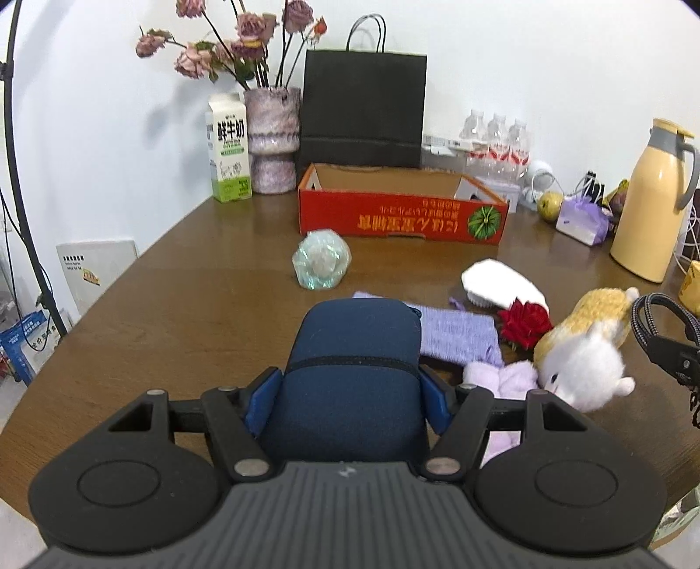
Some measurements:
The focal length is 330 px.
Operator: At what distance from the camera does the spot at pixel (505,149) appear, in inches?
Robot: Approximately 26.8 in.
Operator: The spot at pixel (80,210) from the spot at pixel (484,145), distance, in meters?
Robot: Approximately 1.216 m.
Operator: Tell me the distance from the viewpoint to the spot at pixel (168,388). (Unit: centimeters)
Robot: Approximately 22.6 cm.
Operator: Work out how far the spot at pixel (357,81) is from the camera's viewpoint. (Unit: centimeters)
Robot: Approximately 57.0 cm.
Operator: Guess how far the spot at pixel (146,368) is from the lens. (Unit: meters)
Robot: Approximately 0.241 m.
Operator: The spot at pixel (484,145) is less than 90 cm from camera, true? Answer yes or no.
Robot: Yes.
